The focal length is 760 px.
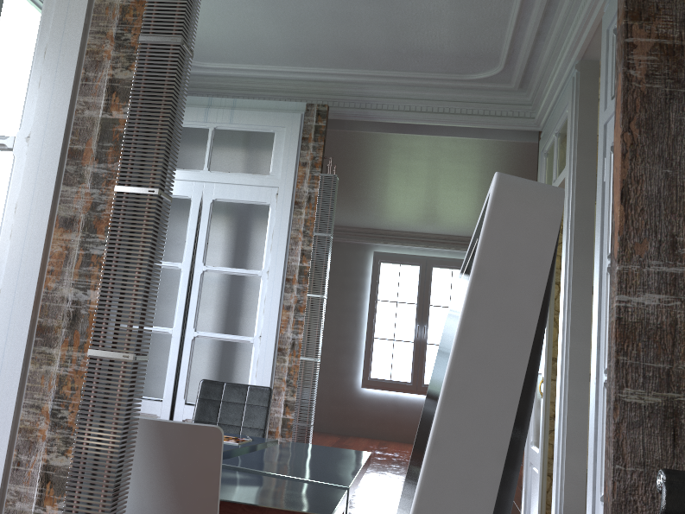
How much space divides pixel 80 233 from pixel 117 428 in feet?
1.57

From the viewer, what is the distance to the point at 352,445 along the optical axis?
10.1m

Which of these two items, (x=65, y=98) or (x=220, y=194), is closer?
(x=65, y=98)

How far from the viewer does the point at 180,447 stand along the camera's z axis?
84.2 inches

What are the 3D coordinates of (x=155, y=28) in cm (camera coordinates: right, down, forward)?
(-48, -59, 190)

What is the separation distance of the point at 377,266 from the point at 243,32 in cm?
711

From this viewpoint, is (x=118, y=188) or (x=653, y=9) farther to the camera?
(x=118, y=188)

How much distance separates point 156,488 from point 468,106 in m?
3.79

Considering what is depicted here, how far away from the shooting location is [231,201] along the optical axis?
5121mm

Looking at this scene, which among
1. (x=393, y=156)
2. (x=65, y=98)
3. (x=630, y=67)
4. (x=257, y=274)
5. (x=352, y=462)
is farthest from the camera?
(x=393, y=156)

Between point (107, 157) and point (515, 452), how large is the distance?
5.87 ft

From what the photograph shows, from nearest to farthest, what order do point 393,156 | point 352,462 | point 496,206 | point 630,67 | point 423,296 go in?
point 496,206 < point 630,67 < point 352,462 < point 393,156 < point 423,296

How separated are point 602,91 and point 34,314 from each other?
2442 millimetres

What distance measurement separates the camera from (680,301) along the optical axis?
162 cm

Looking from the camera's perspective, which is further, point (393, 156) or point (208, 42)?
point (393, 156)

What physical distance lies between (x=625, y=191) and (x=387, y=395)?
988 cm

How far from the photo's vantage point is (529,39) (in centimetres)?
426

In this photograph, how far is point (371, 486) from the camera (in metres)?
7.13

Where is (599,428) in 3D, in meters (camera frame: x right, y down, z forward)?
(0.96, 0.64, 2.99)

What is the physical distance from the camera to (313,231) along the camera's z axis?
501 cm

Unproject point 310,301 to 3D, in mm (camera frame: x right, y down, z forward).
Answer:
(-205, 278, 4914)

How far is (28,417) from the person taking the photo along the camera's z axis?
1.83 m

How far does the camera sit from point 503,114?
5.25m
